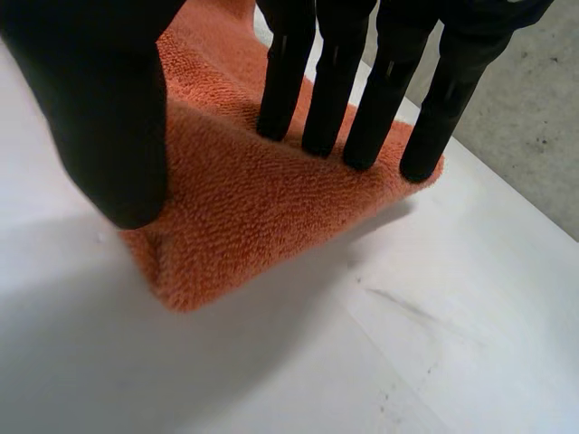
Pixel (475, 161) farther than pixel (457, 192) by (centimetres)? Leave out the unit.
19.6
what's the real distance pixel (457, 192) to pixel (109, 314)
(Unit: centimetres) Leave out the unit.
34.2
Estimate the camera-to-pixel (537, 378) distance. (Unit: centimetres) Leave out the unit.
19.7
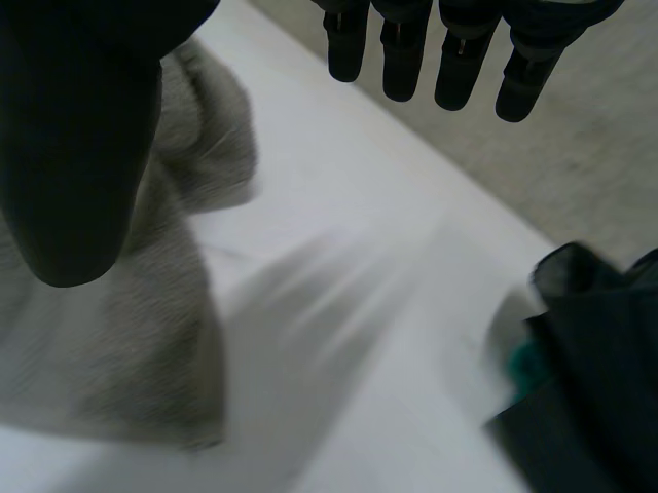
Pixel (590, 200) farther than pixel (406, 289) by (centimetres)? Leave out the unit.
24.7
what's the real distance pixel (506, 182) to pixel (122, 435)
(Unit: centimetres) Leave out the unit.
62.8
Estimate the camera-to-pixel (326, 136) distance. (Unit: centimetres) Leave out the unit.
48.8
